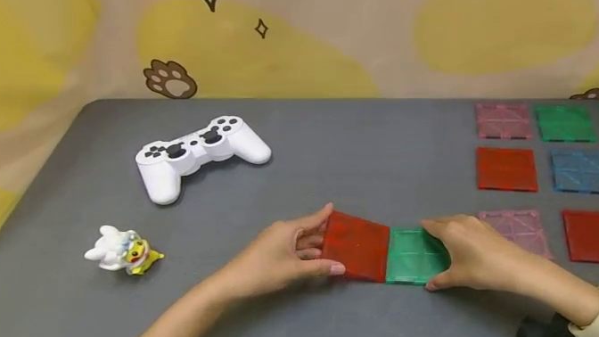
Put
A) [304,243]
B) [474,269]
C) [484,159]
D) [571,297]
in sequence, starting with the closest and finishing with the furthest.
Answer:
[571,297] → [474,269] → [304,243] → [484,159]

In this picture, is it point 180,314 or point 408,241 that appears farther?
point 408,241

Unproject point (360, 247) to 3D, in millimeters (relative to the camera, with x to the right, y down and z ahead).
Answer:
(65, 97, 460)

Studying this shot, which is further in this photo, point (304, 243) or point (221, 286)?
point (304, 243)

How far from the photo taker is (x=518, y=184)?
49.3 centimetres

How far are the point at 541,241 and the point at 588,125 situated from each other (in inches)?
9.42

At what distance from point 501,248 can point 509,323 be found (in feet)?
0.352

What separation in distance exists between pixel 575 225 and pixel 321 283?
0.310 meters

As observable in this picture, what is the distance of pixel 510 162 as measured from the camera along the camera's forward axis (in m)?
0.519

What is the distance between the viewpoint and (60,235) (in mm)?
573

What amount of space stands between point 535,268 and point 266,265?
0.241 m

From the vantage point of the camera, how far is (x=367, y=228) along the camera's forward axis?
0.483m

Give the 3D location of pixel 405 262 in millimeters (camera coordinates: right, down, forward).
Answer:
(115, 116, 452)

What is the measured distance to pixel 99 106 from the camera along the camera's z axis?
733 mm

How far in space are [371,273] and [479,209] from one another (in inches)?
6.49

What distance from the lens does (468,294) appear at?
0.412m

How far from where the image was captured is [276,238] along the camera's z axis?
40.9 cm

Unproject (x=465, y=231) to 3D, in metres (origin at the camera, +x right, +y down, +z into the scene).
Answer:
(0.153, 0.065, 0.370)

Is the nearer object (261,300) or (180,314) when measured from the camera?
(180,314)

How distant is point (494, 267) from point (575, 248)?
16.6 centimetres

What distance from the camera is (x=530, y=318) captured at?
358 millimetres

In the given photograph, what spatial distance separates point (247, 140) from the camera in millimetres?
596

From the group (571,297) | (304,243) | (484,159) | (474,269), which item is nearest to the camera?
(571,297)
